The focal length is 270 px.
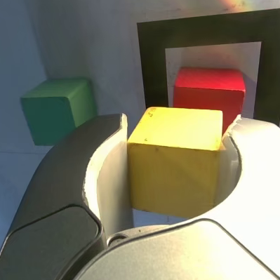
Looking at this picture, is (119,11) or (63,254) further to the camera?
(119,11)

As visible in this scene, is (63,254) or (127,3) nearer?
(63,254)

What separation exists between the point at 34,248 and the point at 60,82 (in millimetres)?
165

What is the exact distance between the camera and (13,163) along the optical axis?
28.2 cm

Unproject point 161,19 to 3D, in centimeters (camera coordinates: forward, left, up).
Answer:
(18.1, -1.4, 7.9)

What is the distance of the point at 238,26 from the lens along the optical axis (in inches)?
6.84

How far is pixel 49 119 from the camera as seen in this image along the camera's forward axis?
191 millimetres

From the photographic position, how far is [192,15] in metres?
0.176

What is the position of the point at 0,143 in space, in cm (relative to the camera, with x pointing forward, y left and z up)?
(27.0, 14.1, -0.4)

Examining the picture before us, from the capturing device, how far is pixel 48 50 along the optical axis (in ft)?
0.684

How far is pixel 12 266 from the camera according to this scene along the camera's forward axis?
0.061 m

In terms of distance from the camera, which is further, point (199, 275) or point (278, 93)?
point (278, 93)

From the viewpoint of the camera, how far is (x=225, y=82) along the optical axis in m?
0.165

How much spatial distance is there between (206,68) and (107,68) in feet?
0.236

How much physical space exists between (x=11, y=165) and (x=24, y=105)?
0.120 metres

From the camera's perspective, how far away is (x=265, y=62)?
0.595 ft

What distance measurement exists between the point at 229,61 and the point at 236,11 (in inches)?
1.21
